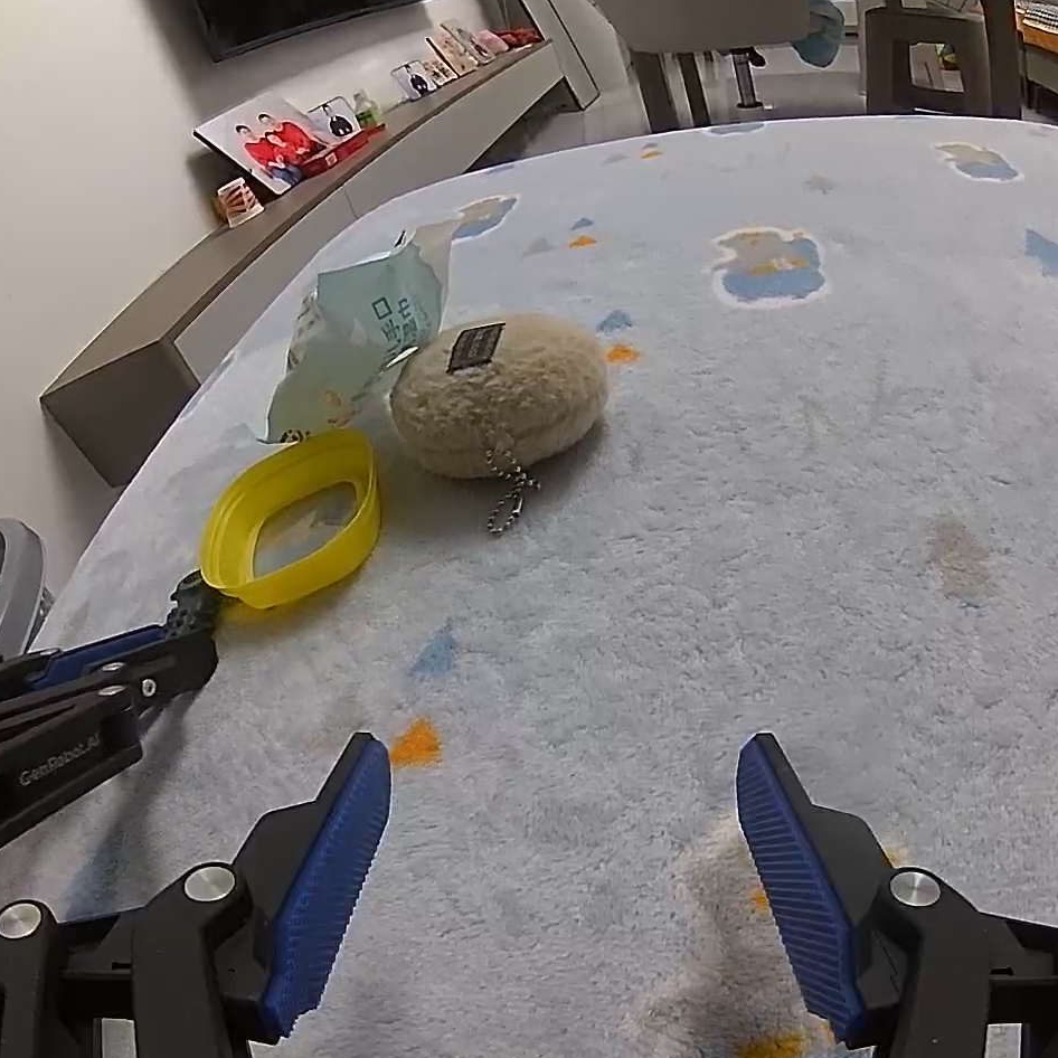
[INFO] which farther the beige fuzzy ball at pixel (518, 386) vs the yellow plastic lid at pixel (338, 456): the yellow plastic lid
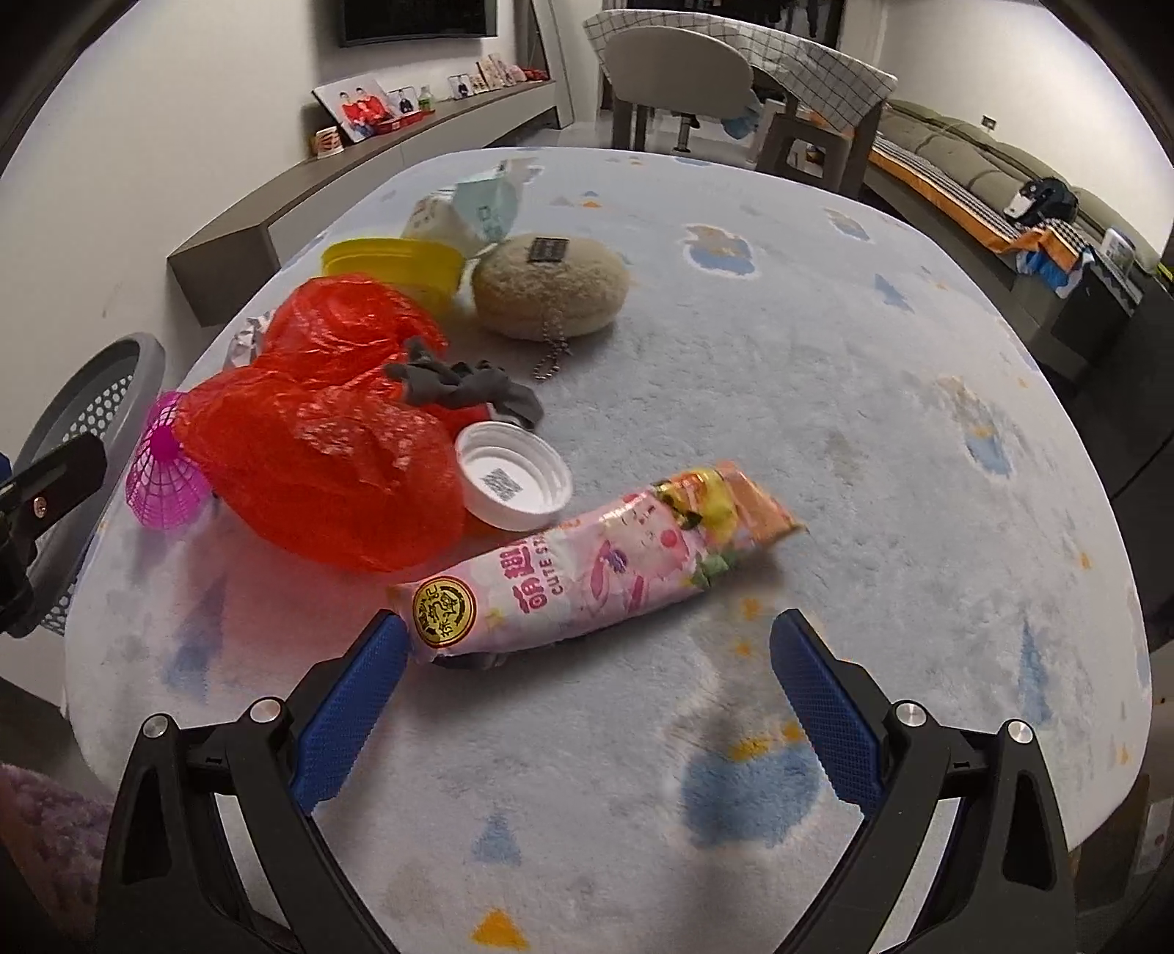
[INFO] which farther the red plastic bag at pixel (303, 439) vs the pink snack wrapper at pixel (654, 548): the pink snack wrapper
